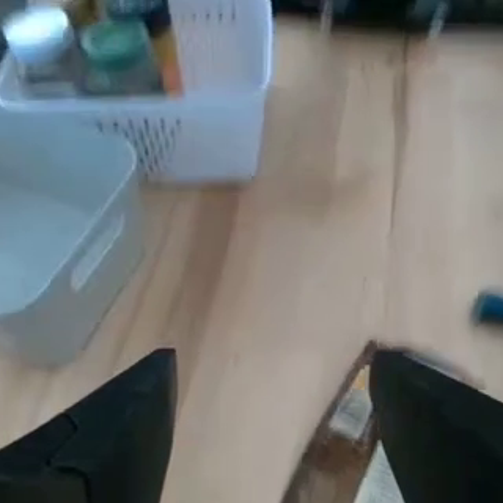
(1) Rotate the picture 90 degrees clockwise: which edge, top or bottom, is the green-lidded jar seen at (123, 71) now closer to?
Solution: top
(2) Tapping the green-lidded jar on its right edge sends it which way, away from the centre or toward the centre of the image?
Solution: away from the centre
